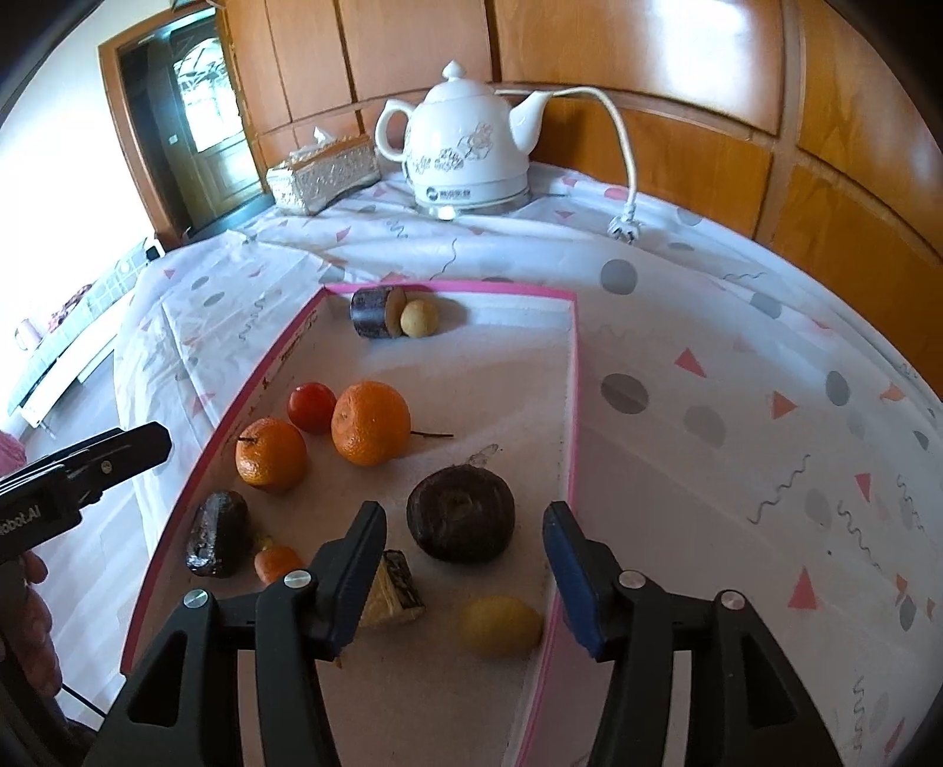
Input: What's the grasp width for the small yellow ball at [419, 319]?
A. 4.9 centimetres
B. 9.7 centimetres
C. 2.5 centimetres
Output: C. 2.5 centimetres
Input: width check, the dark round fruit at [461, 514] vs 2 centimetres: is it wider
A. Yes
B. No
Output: A. Yes
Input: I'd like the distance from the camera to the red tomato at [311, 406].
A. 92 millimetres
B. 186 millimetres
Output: B. 186 millimetres
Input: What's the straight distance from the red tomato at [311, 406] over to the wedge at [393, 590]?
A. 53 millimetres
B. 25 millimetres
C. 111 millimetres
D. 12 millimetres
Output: C. 111 millimetres
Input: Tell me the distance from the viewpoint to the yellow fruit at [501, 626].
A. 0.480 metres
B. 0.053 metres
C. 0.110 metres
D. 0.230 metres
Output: C. 0.110 metres
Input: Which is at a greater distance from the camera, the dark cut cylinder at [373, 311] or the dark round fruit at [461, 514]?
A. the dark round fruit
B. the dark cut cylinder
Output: B. the dark cut cylinder
